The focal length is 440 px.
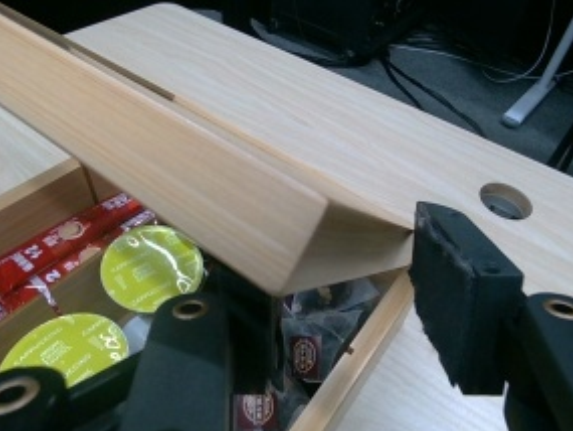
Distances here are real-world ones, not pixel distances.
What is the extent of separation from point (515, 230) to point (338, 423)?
0.778 ft

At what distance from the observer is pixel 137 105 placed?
2.68 inches

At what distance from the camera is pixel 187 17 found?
0.618 metres

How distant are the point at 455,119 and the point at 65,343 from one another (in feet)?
5.324

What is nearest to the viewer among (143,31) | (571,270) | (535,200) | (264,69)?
(571,270)

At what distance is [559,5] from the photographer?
1648 millimetres

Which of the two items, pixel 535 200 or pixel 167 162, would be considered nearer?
pixel 167 162

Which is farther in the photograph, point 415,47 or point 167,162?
point 415,47

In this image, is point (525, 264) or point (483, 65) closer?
point (525, 264)

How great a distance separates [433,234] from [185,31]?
1.926 feet

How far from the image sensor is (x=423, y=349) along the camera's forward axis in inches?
11.62

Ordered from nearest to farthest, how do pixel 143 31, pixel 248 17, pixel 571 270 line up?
1. pixel 571 270
2. pixel 143 31
3. pixel 248 17

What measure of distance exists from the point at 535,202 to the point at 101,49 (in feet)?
1.700

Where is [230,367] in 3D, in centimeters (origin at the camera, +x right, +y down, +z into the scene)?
(-0.8, 2.1, 6.1)

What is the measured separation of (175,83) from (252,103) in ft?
0.304

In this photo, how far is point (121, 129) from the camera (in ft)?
0.230

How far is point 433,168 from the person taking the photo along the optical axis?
42.8 cm

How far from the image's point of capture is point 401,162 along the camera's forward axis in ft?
1.414

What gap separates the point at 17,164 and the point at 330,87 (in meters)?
0.331

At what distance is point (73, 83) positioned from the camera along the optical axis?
0.075 metres

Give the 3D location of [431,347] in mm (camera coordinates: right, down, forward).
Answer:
(100, 90, 296)

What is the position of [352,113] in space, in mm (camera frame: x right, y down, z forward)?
(75, -113, 482)

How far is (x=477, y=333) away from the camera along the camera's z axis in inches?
2.81
